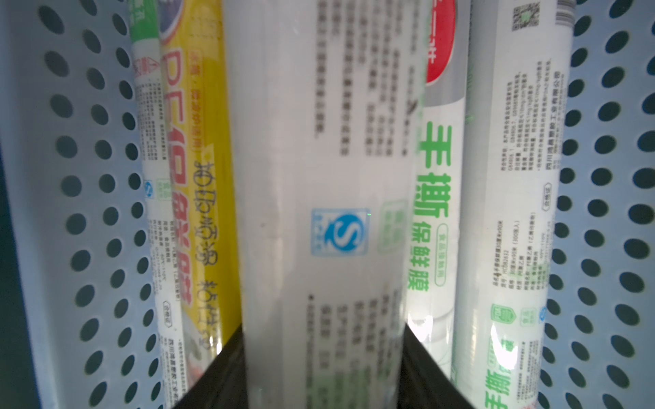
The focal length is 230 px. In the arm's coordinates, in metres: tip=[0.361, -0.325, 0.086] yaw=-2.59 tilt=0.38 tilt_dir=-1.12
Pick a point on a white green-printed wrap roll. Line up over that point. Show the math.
White green-printed wrap roll: at (519, 53)
Where the gripper would land: (323, 300)
Gap right in the image ~ 0.091 m
Gap up in the image ~ 0.111 m
Image right, in the arm's axes = (cos(yaw), sin(yaw)) = (cos(-2.59), sin(-2.59)) = (-0.852, -0.524)
Image up, in the arm's axes = (-sin(yaw), cos(yaw)) = (0.524, -0.852)
Move = gap right * image right + gap up * image up = 0.091 * (-0.852, -0.524) + 0.111 * (0.524, -0.852) = (-0.019, -0.142) m
Target = tip + move = (0.361, -0.325) + (-0.019, -0.142) = (0.342, -0.467) m
Length of the move = sqrt((-0.019)**2 + (-0.142)**2) = 0.143 m
Lined up before moving (within 0.02 m)? 0.143 >= 0.02, so no
